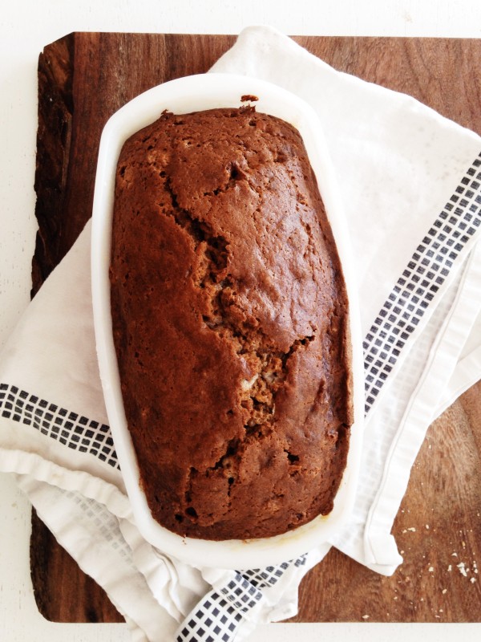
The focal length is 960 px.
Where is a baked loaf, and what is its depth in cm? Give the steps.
Pixel: (229, 325)
Opposite edges: (210, 110), (252, 537)
Size in the image = √((252 − 210)² + (537 − 110)²) = 429 px
Actual size ≈ 22.6 cm
Depth = focal length × actual size / size in the image = 960 × 22.6 / 429 = 50.6 cm
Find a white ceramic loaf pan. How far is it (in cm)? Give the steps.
Pixel: (103, 334)
Opposite edges: (196, 77), (240, 566)
Size in the image = √((240 − 196)² + (566 − 77)²) = 491 px
Actual size ≈ 27.0 cm
Depth = focal length × actual size / size in the image = 960 × 27.0 / 491 = 52.8 cm
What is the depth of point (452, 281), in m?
0.577
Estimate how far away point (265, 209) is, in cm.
50.5
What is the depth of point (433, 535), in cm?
59.2
